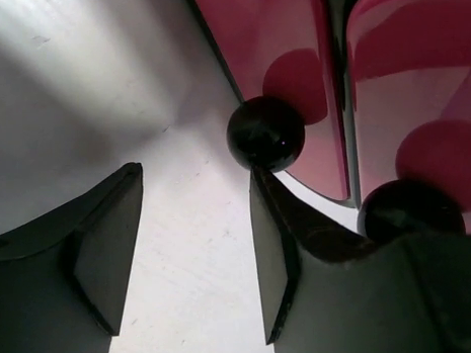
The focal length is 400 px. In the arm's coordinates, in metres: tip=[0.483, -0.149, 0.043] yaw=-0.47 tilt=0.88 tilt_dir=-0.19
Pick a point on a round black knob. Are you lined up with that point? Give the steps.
Round black knob: pixel (264, 126)
Where the gripper would land if lowered vertically: (148, 143)
Gap right in the image ≈ 0.016 m
Gap up in the image ≈ 0.022 m
Image right, in the arm's axes = (cos(yaw), sin(yaw)) = (cos(-0.47), sin(-0.47)) = (0.892, -0.453)
Image up, in the arm's axes = (-sin(yaw), cos(yaw)) = (0.453, 0.892)
Move = gap right × image right + gap up × image up = 0.016 × (0.892, -0.453) + 0.022 × (0.453, 0.892) = (0.024, 0.012) m
New position = tip + move = (0.483, -0.149) + (0.024, 0.012) = (0.507, -0.137) m
Distance to move = √(0.024² + 0.012²) = 0.027 m
Lined up (within 0.02 m)? 0.027 ≥ 0.02, so no
